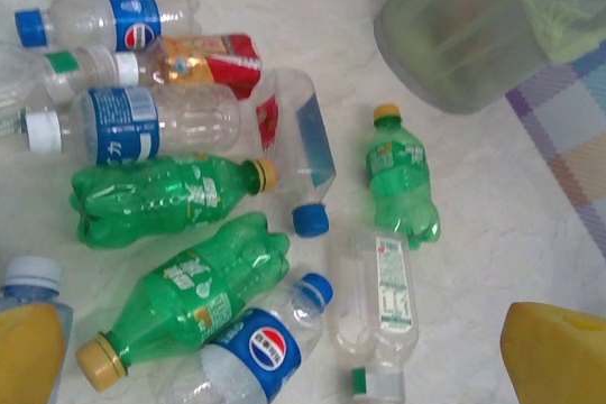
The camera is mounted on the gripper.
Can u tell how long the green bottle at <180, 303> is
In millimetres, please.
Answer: Around 160 mm long.
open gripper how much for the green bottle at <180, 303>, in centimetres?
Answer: Close to 5.6 cm.
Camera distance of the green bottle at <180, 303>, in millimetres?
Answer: 278 mm or so.
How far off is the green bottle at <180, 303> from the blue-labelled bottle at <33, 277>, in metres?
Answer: 0.089 m or so.
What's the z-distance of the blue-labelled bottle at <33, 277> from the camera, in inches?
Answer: That's 10.4 in.
